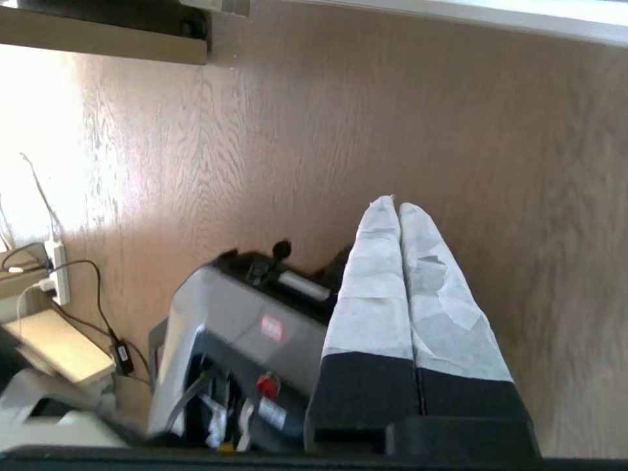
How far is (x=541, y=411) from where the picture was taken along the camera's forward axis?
561mm

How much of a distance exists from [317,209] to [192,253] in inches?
15.40

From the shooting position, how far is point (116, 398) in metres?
1.398

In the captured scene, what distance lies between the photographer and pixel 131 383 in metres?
1.331

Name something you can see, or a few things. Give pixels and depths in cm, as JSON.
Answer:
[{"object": "power strip", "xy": [59, 277], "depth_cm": 144.2}, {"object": "wood floor", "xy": [590, 229], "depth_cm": 47.3}]

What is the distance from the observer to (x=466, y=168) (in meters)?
0.550

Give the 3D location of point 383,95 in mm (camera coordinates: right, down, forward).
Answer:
(101, -202, 601)

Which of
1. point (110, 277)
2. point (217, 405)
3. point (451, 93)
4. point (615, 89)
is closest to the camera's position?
point (615, 89)

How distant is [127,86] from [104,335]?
80.1 cm

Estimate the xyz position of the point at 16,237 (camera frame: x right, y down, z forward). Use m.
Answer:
(-1.095, 0.006, 1.672)

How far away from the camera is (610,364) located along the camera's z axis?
492 mm

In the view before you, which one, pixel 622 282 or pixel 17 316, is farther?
pixel 17 316

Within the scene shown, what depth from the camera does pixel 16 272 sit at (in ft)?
4.775

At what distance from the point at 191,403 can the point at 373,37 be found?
608mm

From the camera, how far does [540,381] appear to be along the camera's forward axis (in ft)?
1.817

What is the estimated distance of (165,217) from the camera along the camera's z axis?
101.9 centimetres

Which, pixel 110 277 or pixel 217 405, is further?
pixel 110 277

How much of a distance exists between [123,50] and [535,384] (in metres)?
0.784
